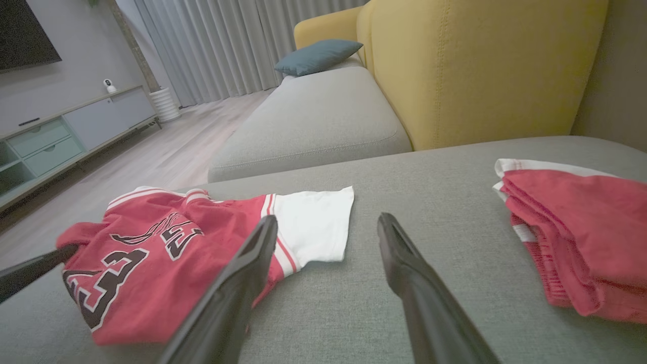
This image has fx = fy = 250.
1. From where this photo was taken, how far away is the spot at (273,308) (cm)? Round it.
The spot at (273,308) appears at a camera distance of 23 cm.
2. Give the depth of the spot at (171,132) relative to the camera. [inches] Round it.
Relative to the camera, the spot at (171,132) sits at a depth of 102 in.
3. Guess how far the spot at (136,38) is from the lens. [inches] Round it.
The spot at (136,38) appears at a camera distance of 117 in.
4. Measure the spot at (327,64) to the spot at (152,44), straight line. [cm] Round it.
The real-world distance between the spot at (327,64) and the spot at (152,44) is approximately 323 cm.
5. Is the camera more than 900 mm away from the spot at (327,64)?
yes
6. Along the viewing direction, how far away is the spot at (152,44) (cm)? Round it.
From the viewpoint of this photo, the spot at (152,44) is 330 cm away.
